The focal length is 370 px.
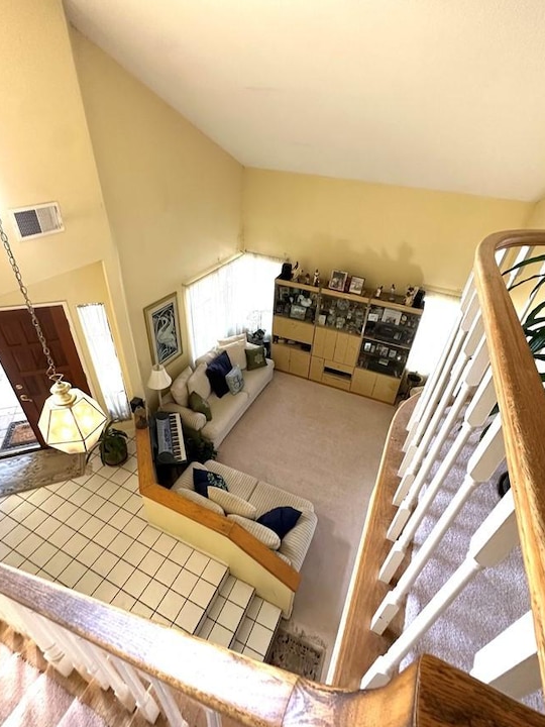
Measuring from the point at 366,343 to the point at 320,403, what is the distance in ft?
3.82

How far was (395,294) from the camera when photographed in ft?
17.2

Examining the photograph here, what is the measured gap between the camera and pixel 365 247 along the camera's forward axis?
5.18m

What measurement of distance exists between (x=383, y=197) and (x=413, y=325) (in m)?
1.76

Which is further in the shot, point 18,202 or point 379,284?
point 379,284

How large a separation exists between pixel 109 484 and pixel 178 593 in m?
1.37

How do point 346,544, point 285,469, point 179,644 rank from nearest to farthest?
point 179,644, point 346,544, point 285,469

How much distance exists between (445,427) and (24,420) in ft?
17.6

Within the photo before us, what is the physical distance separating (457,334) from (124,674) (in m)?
1.58

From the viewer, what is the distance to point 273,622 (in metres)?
3.32

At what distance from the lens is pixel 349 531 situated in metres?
4.13

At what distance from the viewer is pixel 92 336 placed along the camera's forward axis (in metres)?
3.91

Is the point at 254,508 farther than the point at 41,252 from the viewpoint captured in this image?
Yes

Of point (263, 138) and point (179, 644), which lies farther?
point (263, 138)

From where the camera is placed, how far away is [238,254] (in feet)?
19.7

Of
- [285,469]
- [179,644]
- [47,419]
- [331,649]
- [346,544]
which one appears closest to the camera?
[179,644]

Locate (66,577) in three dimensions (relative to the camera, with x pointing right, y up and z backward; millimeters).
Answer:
(-1740, -1792, -3221)

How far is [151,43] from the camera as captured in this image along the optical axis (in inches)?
108

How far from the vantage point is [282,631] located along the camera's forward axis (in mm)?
3391

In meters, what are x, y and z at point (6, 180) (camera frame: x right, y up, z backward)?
(-1.85, 1.28, -2.56)

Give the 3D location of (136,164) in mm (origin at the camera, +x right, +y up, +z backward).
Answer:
(-1360, 2010, -3652)

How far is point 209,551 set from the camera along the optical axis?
350cm

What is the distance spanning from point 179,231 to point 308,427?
316cm
